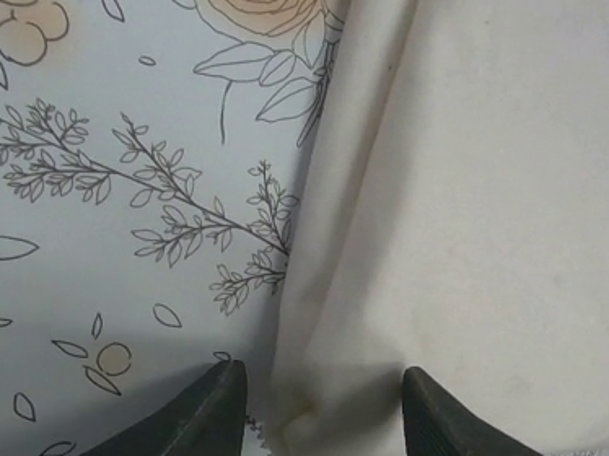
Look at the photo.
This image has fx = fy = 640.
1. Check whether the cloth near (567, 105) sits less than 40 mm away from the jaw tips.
No
